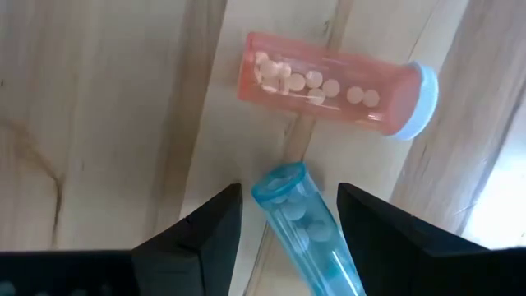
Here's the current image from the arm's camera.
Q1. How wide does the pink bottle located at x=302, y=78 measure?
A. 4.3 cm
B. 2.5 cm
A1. B.

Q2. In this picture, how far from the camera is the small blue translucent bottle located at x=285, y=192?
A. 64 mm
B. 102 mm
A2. B.

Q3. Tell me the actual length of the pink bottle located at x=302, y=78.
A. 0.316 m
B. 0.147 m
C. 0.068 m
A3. C.

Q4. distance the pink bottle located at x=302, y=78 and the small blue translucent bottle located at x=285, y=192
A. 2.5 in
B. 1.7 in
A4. B.

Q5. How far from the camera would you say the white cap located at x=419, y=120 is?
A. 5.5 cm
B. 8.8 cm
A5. B.

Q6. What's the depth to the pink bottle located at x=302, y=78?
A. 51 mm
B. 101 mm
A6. B.

